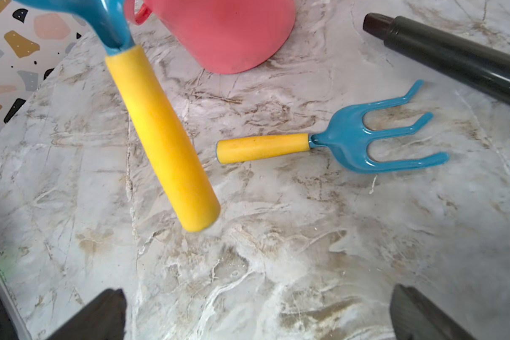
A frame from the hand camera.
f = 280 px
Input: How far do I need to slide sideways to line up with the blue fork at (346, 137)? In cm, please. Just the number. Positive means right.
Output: 8.2
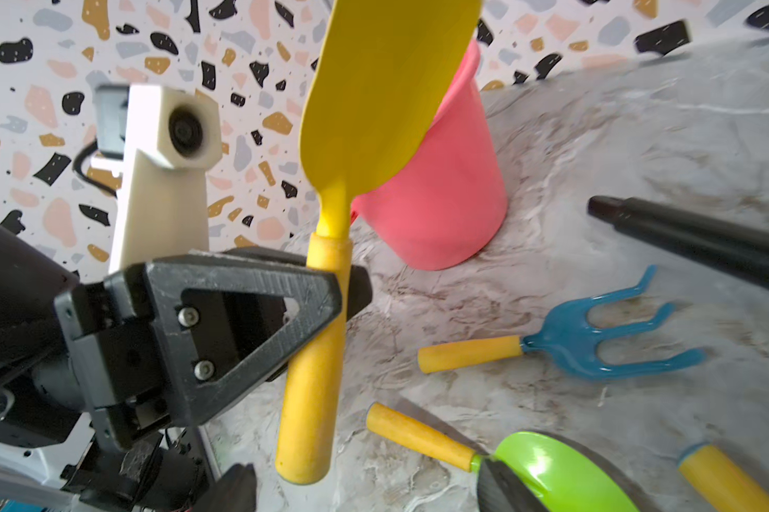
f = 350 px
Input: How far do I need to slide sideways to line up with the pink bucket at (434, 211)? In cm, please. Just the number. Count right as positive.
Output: 6.5
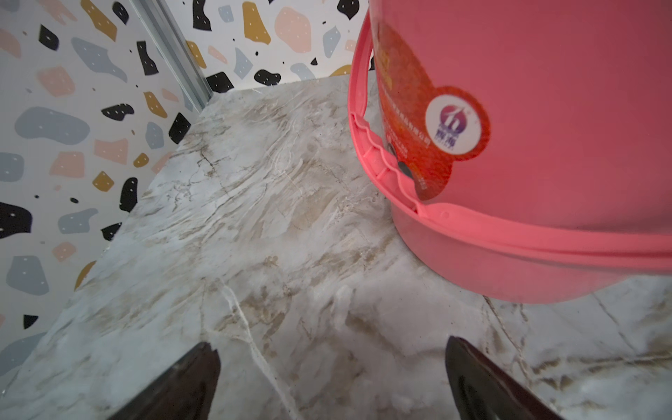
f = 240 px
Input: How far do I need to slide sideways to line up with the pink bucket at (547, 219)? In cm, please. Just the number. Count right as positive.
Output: 7.4
